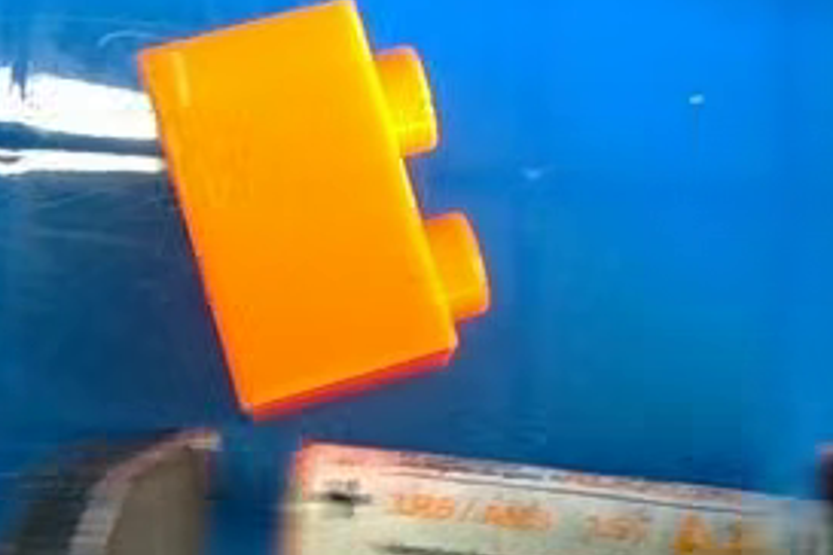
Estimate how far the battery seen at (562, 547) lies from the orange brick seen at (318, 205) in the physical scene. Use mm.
That's roughly 35 mm.
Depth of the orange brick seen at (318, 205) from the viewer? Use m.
0.097 m or so.
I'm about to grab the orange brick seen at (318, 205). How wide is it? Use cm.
Looks like 1.8 cm.
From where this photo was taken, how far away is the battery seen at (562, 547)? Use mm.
Around 103 mm.
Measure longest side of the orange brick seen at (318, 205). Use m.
It comes to about 0.031 m.
